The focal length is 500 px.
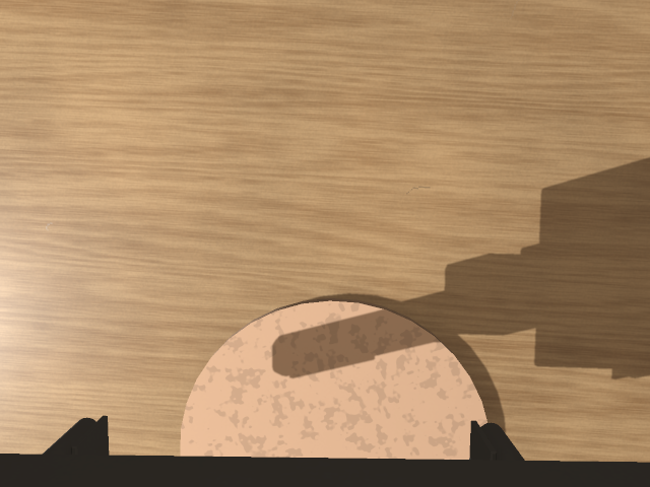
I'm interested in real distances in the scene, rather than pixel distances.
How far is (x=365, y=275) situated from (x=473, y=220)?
3.9cm

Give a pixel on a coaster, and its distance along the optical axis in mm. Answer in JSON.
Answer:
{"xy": [332, 389], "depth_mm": 161}

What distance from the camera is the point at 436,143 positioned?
155 mm

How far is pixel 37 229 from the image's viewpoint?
16.3 centimetres

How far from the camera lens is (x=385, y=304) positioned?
162 millimetres

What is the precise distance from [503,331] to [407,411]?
4.0cm

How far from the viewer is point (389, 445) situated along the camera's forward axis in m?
0.163

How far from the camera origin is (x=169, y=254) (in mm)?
162

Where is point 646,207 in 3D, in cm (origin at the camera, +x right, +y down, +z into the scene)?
(10.0, -1.1, 15.5)

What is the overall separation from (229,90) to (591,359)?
0.144 m

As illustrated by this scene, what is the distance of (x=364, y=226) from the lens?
0.522ft

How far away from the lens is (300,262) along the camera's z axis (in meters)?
0.161

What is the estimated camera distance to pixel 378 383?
0.160 m

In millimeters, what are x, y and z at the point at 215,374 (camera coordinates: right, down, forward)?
(-36, 43, 162)

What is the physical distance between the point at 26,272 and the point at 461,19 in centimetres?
16.1
